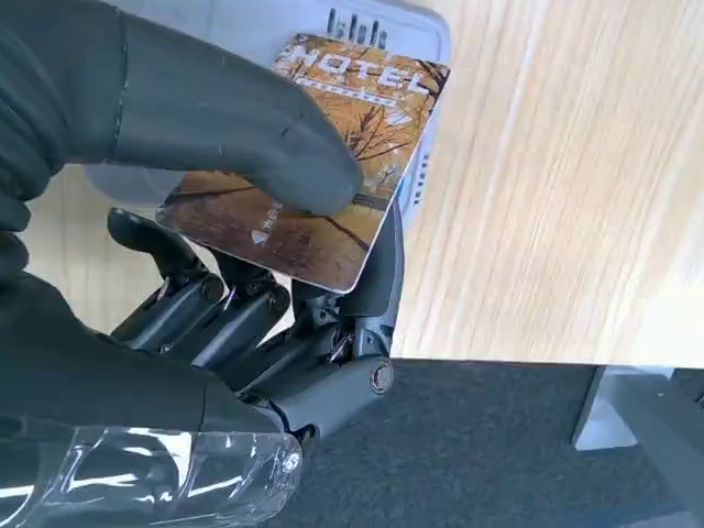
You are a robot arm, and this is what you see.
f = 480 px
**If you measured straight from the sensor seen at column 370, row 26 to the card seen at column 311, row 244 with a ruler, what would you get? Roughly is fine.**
98 millimetres

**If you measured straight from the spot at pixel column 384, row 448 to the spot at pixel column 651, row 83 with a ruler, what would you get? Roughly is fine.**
1123 millimetres

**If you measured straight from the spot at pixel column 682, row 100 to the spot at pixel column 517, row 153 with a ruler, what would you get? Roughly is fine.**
104 millimetres

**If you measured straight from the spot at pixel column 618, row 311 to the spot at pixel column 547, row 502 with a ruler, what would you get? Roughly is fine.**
1479 millimetres

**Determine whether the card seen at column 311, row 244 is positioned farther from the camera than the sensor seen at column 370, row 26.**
Nope

